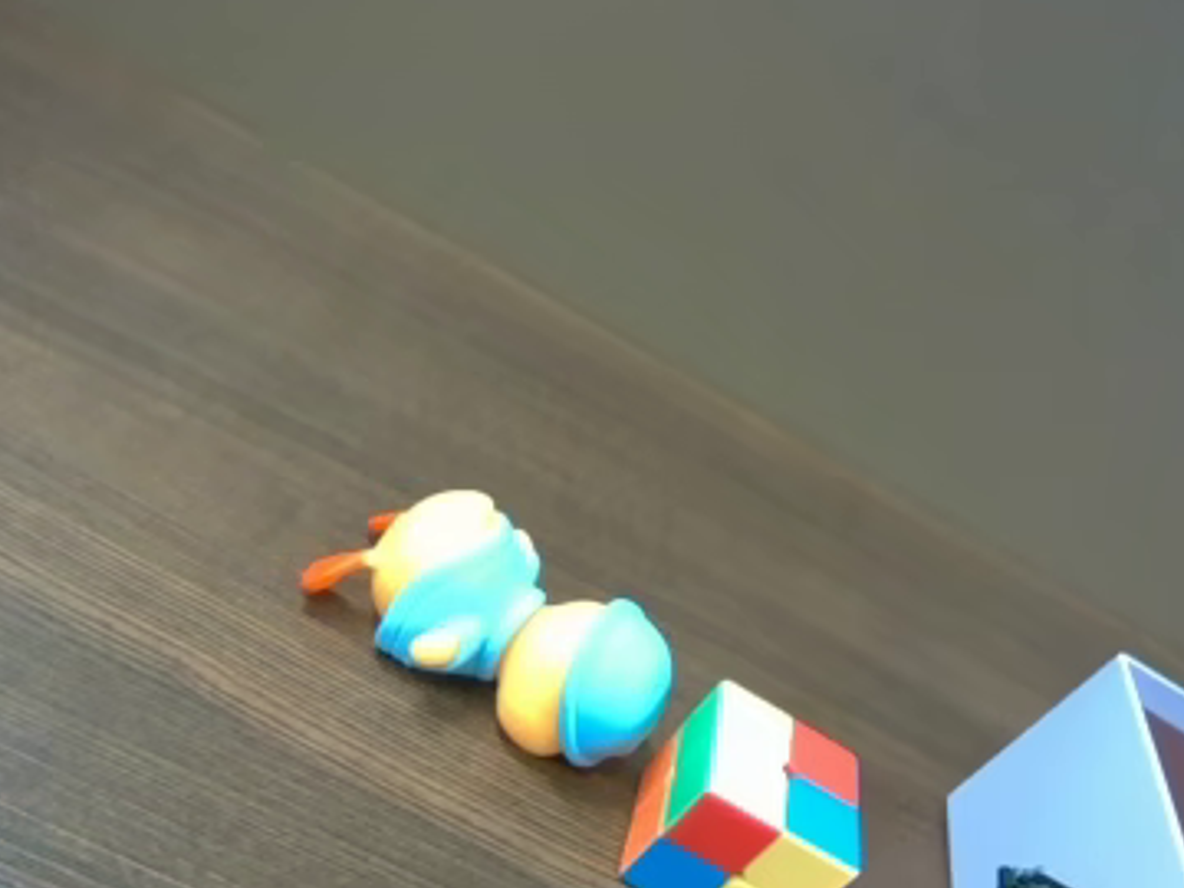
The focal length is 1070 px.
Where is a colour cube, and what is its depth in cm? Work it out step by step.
Pixel: (741, 856)
Endpoints: (652, 767), (845, 879)
Apparent size = sqrt((845 - 652)**2 + (879 - 767)**2) = 223 px
Real size ~ 6.5 cm
Depth = focal length * real size / apparent size = 1070 * 6.5 / 223 = 31.2 cm
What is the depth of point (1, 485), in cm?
32.8
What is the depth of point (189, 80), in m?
0.609
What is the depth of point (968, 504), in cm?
63.6
